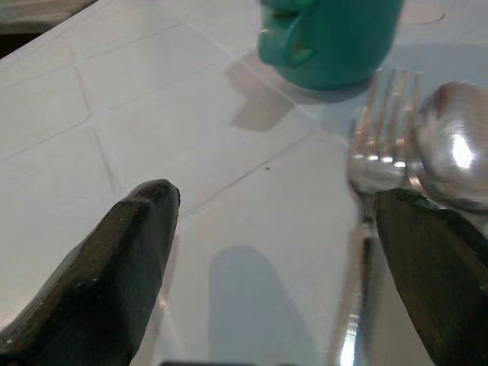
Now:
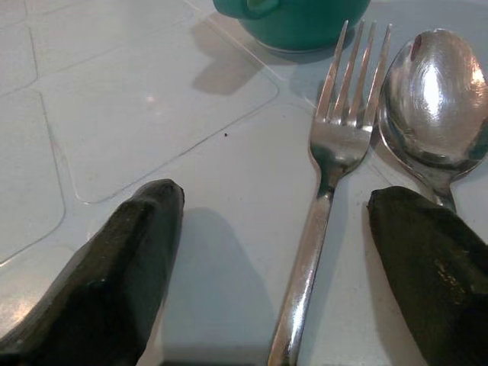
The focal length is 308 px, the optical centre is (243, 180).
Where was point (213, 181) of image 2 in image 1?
[259, 211]
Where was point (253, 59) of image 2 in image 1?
[285, 98]
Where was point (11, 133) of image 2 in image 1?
[71, 166]
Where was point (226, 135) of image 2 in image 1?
[267, 169]
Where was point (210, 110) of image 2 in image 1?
[251, 145]
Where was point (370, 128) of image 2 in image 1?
[402, 164]
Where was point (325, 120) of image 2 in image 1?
[361, 157]
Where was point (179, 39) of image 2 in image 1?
[215, 79]
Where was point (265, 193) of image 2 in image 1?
[309, 222]
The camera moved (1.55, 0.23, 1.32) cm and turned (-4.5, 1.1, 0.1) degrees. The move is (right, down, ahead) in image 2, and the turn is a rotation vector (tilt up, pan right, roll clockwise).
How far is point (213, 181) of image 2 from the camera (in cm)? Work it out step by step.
Same point in image 1: (259, 211)
Lens distortion: small
Corrected for the turn = (259, 211) rotated by (4.5, -1.1, -0.1) degrees = (253, 187)
Disparity in x = 253 - 213 = 40 px
Pixels from centre = 253 - 243 = 10 px
Depth = (focal length * move right - pixels from centre * move ahead) / disparity = (308 * 1.55 - 10 * 1.32) / 40 = (477.4 - 13.2) / 40 = 464.2 / 40 = 11.6 cm
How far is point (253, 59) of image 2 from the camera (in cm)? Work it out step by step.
Same point in image 1: (285, 98)
Lens distortion: small
Corrected for the turn = (285, 98) rotated by (4.5, -1.1, -0.1) degrees = (280, 72)
Disparity in x = 280 - 253 = 27 px
Pixels from centre = 280 - 243 = 37 px
Depth = (focal length * move right - pixels from centre * move ahead) / disparity = (308 * 1.55 - 37 * 1.32) / 27 = (477.4 - 48.84) / 27 = 428.56 / 27 = 15.9 cm
